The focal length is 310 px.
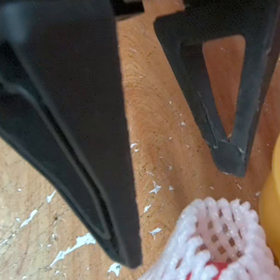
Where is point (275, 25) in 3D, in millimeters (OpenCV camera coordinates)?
(50, -40, 111)

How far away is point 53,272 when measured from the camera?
7.57 inches

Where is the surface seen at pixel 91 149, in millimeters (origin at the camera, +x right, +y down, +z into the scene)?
(-12, 3, 87)

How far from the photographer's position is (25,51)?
0.237ft

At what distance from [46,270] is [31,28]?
156 mm

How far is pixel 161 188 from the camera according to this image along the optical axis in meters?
0.216

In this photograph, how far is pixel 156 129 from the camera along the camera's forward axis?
0.792 feet

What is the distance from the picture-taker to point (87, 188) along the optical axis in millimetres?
100

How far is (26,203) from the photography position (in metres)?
0.215

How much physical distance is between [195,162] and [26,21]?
171mm

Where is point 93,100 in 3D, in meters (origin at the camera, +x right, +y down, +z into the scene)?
(-0.011, -0.009, 0.083)

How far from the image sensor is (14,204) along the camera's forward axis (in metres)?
0.215

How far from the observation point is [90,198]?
0.335ft

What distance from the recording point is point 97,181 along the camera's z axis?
0.305 ft
